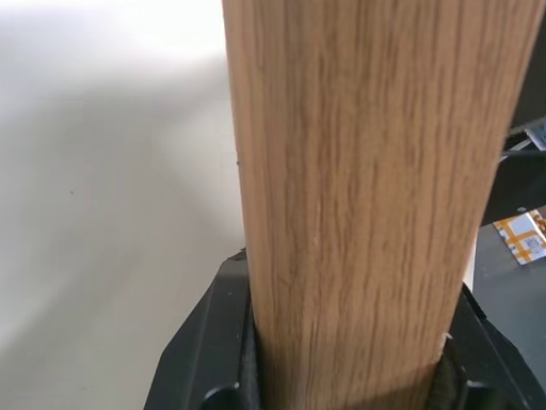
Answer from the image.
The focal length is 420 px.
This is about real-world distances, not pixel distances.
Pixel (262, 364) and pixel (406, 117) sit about 4.5 cm from each other.
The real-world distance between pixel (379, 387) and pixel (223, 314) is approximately 2.7 cm.
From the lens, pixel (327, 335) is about 5.9 cm away.
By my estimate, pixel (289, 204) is 5.4 cm from the camera.
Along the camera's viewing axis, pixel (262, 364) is 6.9 cm out.
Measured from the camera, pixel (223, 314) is 6.7 cm away.
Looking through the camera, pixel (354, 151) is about 5.1 cm away.
